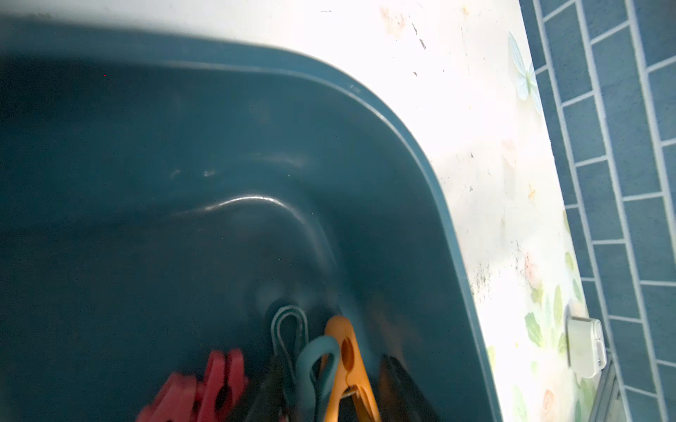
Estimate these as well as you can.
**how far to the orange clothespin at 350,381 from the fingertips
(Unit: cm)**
1.8 cm

